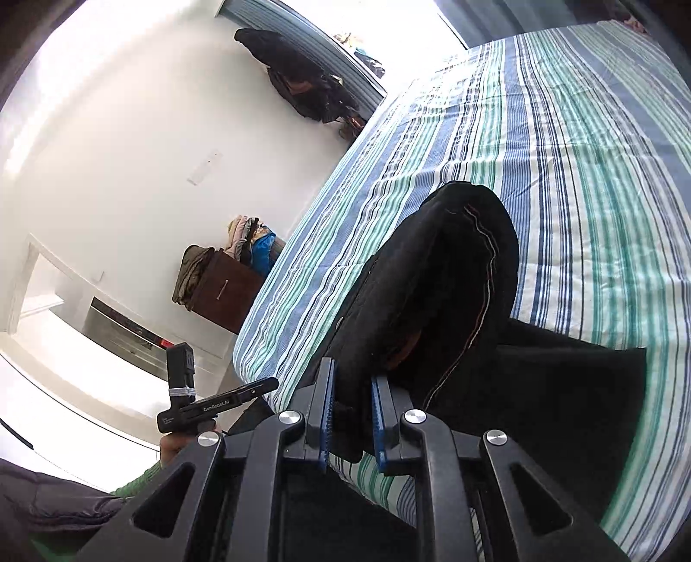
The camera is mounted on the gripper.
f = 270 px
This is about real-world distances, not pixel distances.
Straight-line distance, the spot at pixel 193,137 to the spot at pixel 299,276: 1836 millimetres.
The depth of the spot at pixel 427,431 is 64 millimetres.
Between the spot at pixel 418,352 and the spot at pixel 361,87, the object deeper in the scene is the spot at pixel 361,87.
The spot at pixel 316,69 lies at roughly 1655 millimetres from the camera.
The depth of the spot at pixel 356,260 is 526 millimetres.
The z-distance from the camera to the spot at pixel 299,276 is 672 millimetres.
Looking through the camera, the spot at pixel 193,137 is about 1530 millimetres away.
